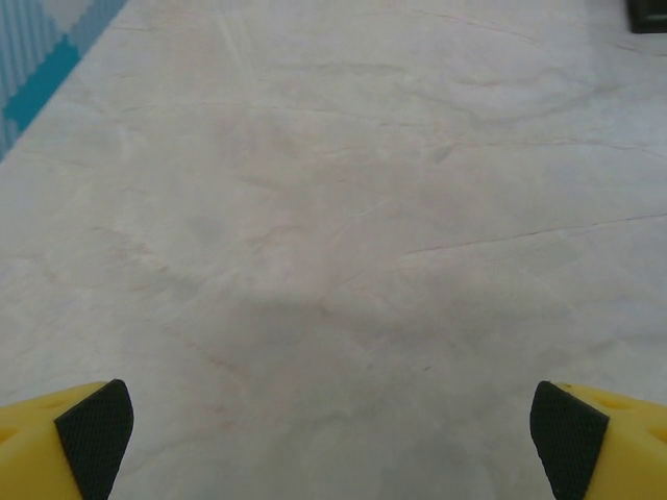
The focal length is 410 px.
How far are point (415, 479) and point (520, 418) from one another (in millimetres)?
38

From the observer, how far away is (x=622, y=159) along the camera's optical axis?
163 millimetres

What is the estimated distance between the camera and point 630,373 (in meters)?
0.13

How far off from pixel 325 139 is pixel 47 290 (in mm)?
150

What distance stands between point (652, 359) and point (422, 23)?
19.9 cm

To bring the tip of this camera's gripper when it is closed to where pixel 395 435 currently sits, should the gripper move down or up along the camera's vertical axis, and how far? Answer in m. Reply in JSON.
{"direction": "down", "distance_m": 0.024}

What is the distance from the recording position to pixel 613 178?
160 mm

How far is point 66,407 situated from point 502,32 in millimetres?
245

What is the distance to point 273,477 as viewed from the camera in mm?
132

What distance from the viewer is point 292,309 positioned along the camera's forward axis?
16.0 cm

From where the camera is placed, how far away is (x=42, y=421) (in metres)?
0.07

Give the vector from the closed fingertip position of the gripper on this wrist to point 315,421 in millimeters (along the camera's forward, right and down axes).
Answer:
(46, -5, 23)

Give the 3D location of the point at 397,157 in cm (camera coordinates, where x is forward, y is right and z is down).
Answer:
(18.7, 3.2, -4.3)

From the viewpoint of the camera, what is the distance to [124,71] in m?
0.27

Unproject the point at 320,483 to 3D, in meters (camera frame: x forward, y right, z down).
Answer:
(0.129, -0.002, 0.074)

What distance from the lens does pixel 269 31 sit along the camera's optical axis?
0.26m

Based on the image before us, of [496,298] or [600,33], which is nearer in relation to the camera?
[496,298]

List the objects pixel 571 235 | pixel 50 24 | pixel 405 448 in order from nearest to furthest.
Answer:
pixel 405 448, pixel 571 235, pixel 50 24

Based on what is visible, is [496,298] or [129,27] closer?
[496,298]

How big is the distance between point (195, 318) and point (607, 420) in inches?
5.54

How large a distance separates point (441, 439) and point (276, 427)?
0.179 ft

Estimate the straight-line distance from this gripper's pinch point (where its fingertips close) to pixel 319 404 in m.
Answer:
0.05

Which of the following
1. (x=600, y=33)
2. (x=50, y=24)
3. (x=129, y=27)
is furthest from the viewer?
(x=50, y=24)

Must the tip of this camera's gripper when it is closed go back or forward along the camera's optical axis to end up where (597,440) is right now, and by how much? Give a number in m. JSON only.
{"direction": "back", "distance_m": 0.021}

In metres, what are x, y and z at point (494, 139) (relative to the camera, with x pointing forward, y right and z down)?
(0.181, 0.074, -0.050)

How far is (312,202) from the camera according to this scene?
0.18 metres

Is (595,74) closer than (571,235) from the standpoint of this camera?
No
